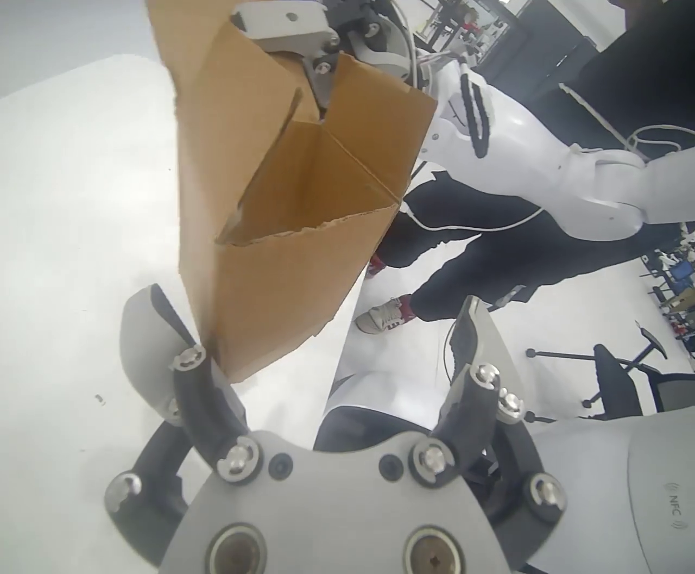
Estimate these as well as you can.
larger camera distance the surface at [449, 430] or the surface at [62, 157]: the surface at [62, 157]
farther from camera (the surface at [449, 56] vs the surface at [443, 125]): the surface at [443, 125]
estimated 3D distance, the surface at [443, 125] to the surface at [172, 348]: 31.0 cm
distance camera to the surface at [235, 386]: 27.7 cm
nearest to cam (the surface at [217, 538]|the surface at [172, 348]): the surface at [217, 538]
